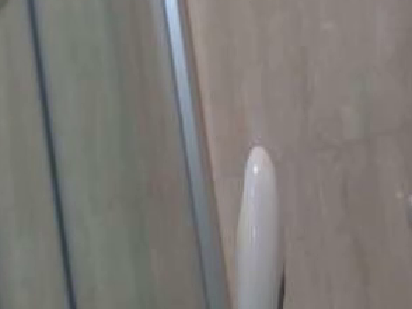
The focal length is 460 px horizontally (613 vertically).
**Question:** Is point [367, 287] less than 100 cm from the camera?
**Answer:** yep

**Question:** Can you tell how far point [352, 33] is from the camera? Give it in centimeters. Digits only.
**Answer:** 73.2

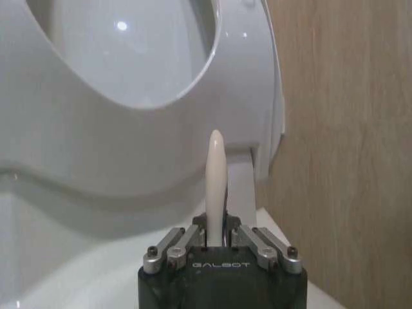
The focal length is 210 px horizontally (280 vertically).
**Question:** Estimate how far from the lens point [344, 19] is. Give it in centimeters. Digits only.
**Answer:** 47.0

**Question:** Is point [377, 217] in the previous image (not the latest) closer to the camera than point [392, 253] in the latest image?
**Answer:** nope

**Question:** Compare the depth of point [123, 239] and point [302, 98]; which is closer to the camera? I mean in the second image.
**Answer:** point [123, 239]

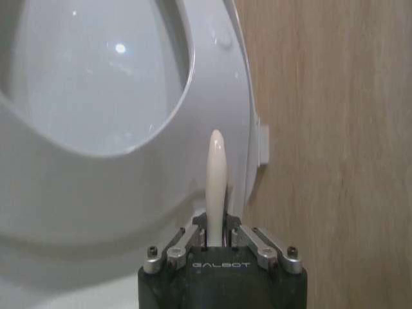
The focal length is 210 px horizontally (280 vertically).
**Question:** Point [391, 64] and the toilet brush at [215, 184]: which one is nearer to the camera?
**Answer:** toilet brush at [215, 184]

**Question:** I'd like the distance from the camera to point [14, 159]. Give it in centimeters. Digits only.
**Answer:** 17.3

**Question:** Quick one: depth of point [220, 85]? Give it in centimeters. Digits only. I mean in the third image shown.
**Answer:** 26.7

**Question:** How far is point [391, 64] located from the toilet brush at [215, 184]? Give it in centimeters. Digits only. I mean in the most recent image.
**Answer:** 41.0

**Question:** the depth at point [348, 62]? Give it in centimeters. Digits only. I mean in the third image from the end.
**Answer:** 73.1

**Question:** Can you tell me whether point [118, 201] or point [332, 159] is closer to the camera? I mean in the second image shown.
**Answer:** point [118, 201]

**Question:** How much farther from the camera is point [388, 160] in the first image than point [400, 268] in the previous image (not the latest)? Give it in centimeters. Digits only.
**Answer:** 32.2

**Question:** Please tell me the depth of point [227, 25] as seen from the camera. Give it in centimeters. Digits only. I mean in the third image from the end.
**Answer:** 80.6

